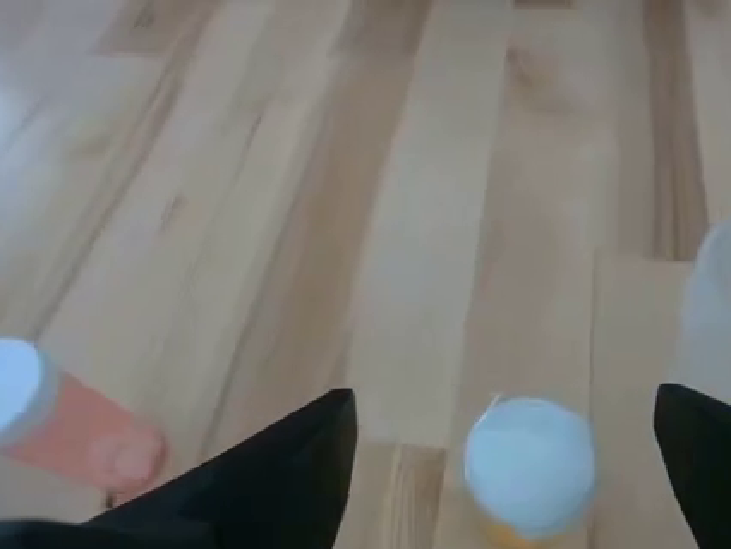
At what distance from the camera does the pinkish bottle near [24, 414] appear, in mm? 123 millimetres.
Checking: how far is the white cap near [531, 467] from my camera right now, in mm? 109 millimetres.
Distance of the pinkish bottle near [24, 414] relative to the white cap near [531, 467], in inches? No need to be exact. 4 inches.
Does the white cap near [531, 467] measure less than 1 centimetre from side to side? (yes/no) No.
